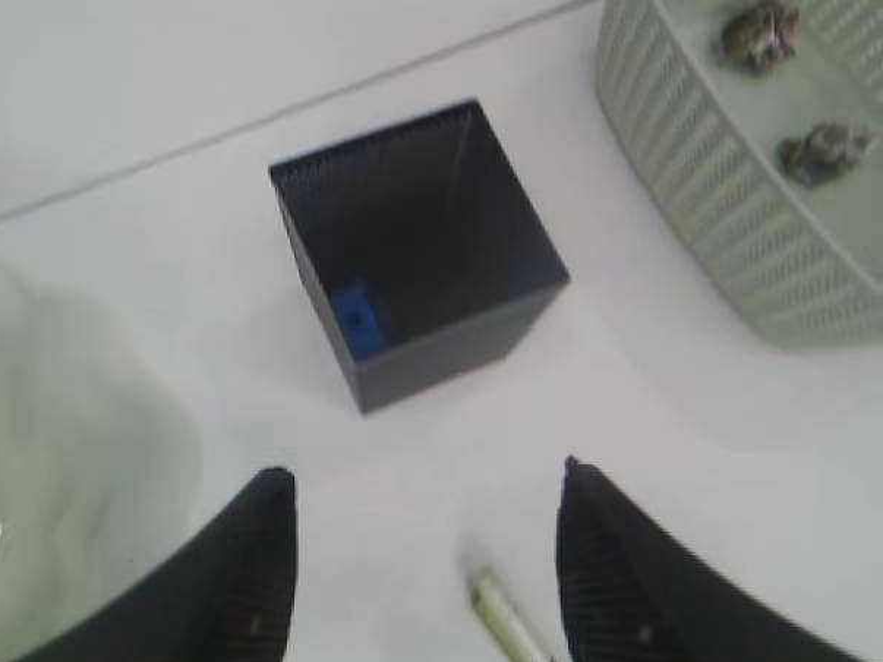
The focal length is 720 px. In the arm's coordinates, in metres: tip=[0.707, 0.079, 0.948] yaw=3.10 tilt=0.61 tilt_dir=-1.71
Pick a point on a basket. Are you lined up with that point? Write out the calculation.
Basket: pixel (792, 252)
Where the gripper would land if lowered straight down: (390, 508)
Error right in the picture ≈ 0.142 m
Error up in the picture ≈ 0.093 m
Picture right, in the arm's axes = (cos(yaw), sin(yaw)) = (cos(3.10), sin(3.10)) = (-0.999, 0.042)
Picture up, in the arm's axes = (-sin(yaw), cos(yaw)) = (-0.042, -0.999)
Move = error right * picture right + error up * picture up = 0.142 * (-0.999, 0.042) + 0.093 * (-0.042, -0.999) = (-0.146, -0.087) m
Goal = tip + move = (0.707, 0.079) + (-0.146, -0.087) = (0.561, -0.008) m
Length of the move = sqrt((-0.146)^2 + (-0.087)^2) = 0.170 m
Lined up (within 0.02 m)? 0.170 >= 0.02, so no
